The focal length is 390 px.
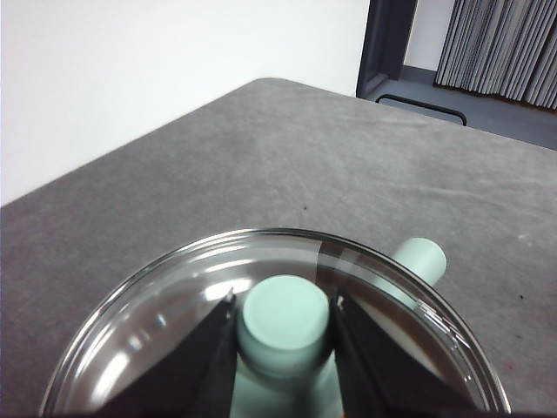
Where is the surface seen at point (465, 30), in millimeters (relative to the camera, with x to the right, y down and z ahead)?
(1297, -1287, 2864)

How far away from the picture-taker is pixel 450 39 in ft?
9.669

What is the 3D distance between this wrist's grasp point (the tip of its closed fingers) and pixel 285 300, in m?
0.010

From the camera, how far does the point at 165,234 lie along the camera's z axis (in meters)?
0.429

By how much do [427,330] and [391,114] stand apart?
0.607 m

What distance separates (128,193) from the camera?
481mm

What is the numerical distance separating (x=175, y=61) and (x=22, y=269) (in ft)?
1.225

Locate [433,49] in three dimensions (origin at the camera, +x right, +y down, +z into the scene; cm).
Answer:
(114.7, -123.8, 306.8)

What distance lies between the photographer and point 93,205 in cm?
46.0

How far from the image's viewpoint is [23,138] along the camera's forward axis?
44.5cm

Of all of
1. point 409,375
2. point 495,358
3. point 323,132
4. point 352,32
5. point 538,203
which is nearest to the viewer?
point 409,375

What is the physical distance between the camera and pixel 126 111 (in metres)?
0.557

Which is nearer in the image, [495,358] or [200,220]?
[495,358]

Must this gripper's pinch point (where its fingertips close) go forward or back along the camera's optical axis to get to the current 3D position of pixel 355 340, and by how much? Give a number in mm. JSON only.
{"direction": "back", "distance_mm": 35}

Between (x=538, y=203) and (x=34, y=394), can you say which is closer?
(x=34, y=394)

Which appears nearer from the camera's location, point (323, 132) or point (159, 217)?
point (159, 217)

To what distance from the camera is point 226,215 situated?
1.514ft

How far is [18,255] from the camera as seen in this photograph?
0.391m

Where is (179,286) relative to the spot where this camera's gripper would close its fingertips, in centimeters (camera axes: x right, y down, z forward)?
(-4.8, 0.4, 5.3)

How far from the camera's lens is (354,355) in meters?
0.084

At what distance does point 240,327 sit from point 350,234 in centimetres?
35.8

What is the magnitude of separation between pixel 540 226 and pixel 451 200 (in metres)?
0.106

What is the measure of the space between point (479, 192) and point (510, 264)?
0.135 m

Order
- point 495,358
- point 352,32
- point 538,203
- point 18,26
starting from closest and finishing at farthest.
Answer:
1. point 495,358
2. point 18,26
3. point 538,203
4. point 352,32

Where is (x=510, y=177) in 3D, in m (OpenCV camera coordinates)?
(0.324, -0.046, 0.572)

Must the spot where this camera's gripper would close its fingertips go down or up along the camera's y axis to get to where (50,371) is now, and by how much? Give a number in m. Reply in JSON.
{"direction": "down", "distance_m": 0.093}
